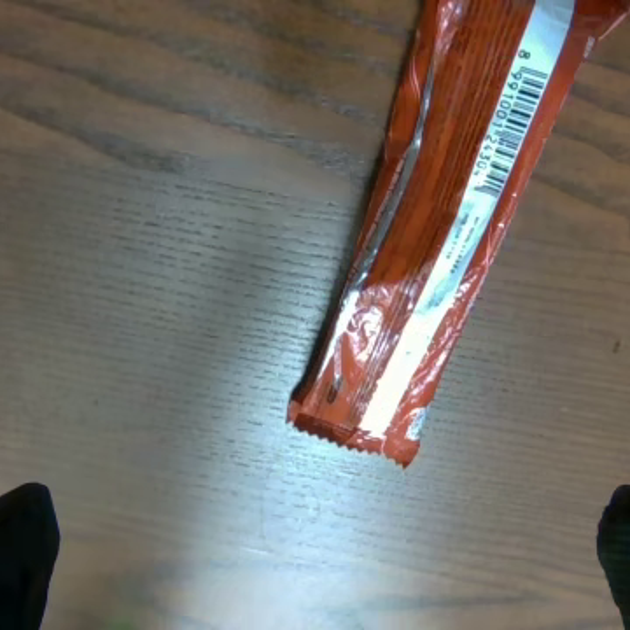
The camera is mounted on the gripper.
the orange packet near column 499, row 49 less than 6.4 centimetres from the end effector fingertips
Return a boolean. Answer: False
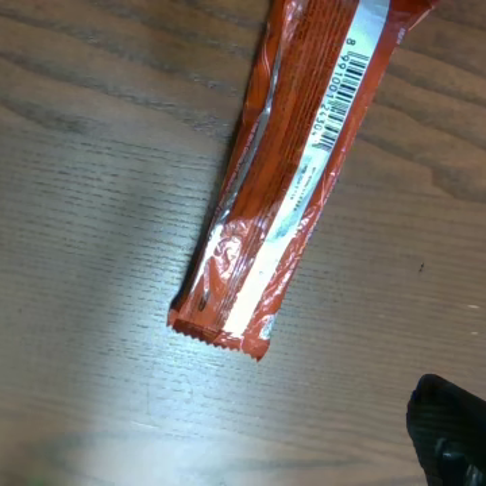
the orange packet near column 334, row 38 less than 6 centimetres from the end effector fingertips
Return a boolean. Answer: False
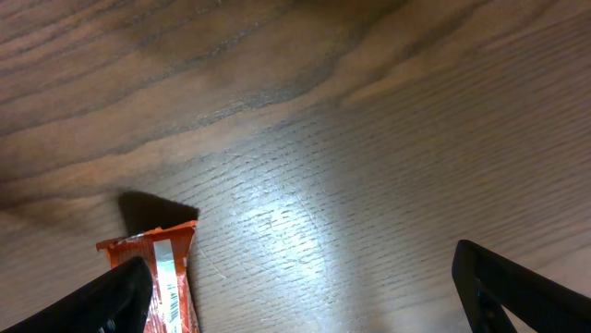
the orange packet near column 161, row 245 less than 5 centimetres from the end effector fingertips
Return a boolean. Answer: False
